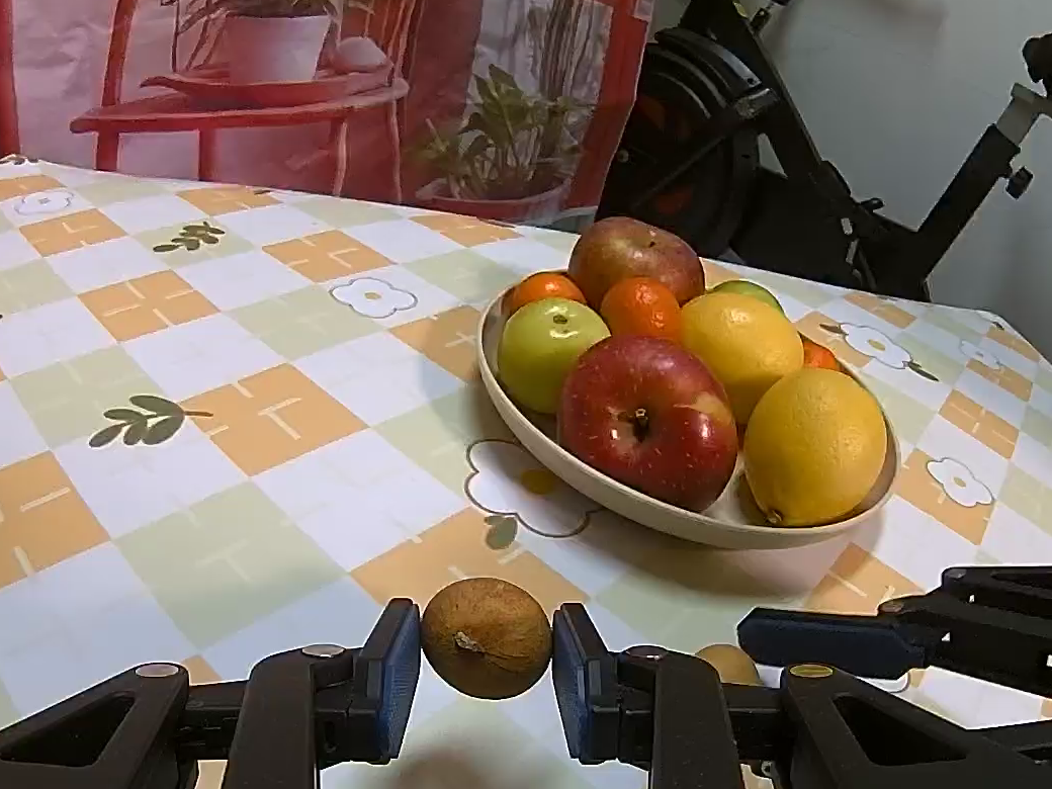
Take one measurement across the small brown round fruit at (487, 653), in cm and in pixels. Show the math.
Actual span: about 2.5 cm
Edges: (487, 577), (487, 699)
Apparent span = 699 - 577 = 122 px
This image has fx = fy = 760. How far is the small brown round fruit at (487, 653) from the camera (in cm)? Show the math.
Depth = focal length * actual span / apparent span = 760 * 2.5 / 122 = 15.6 cm
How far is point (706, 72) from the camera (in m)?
1.219
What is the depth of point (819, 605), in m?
0.259
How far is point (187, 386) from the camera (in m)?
0.298
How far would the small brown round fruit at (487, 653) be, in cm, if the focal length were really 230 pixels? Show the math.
Depth = focal length * actual span / apparent span = 230 * 2.5 / 122 = 4.7 cm
